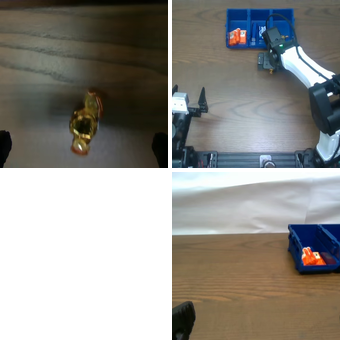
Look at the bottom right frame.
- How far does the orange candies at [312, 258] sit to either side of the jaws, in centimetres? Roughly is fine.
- 11 centimetres to the right
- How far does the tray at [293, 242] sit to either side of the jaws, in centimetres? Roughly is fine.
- 6 centimetres to the right
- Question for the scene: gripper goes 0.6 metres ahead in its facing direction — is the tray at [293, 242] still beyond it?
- No
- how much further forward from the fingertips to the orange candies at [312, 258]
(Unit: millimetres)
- Approx. 283 millimetres
